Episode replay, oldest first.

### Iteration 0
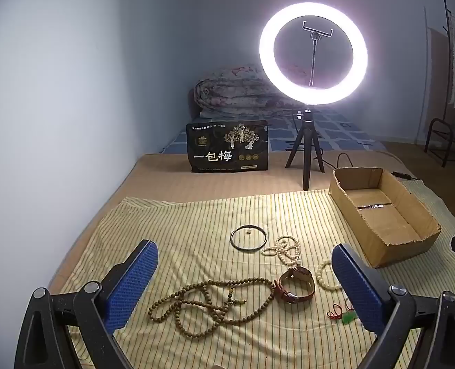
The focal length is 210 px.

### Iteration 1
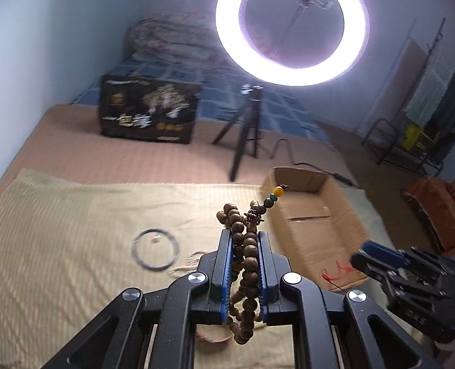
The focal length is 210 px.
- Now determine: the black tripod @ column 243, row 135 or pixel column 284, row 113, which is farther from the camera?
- Pixel column 284, row 113
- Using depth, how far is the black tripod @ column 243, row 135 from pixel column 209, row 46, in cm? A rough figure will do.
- 82 cm
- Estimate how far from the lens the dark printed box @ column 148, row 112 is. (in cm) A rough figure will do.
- 44 cm
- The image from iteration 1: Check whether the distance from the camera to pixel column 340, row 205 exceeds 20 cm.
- Yes
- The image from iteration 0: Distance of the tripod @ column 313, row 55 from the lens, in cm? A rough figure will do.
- 40 cm
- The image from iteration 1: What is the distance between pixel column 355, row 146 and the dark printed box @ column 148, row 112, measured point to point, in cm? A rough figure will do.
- 193 cm
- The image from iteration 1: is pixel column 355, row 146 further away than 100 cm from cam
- Yes
